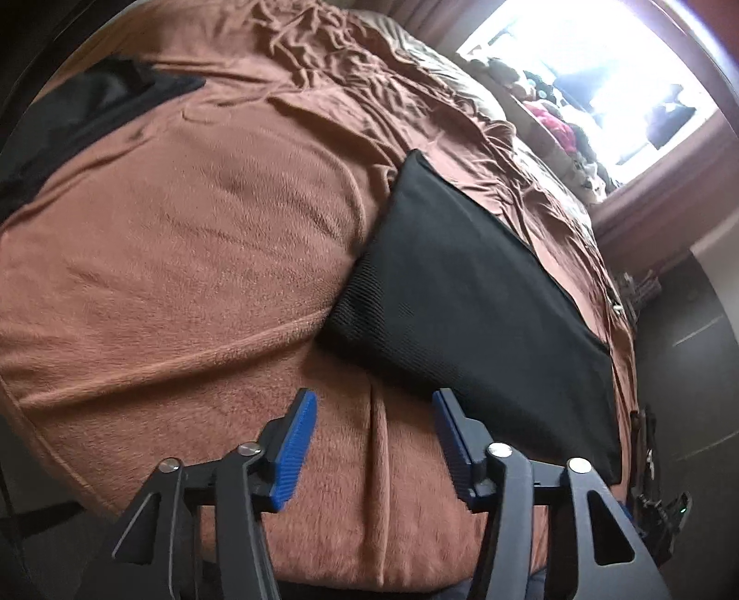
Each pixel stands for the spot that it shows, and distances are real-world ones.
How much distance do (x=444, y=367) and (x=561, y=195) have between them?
1.282 meters

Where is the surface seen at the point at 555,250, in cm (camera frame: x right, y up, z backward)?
(42.2, 15.6, -53.4)

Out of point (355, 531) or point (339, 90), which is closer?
point (355, 531)

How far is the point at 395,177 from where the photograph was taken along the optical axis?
0.922 feet

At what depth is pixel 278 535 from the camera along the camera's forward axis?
4.04 inches

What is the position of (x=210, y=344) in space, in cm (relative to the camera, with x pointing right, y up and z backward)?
(-8.2, -1.3, -12.9)

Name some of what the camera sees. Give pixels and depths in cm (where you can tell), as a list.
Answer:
- brown blanket (194, 258): 14.2 cm
- black folded garment (467, 295): 23.7 cm
- bright window (600, 74)

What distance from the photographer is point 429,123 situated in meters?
0.465

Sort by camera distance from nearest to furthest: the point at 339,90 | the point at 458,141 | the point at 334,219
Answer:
the point at 334,219 < the point at 339,90 < the point at 458,141

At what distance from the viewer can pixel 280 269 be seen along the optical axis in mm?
170

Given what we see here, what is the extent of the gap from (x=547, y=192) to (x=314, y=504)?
1.061m

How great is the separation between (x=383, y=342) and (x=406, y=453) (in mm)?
72

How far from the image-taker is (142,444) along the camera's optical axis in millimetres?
91

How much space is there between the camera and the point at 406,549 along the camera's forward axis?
128 millimetres

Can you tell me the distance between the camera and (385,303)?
0.596 feet

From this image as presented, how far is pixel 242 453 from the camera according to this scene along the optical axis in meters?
0.070

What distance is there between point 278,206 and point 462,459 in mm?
198

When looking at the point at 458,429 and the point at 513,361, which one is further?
the point at 513,361
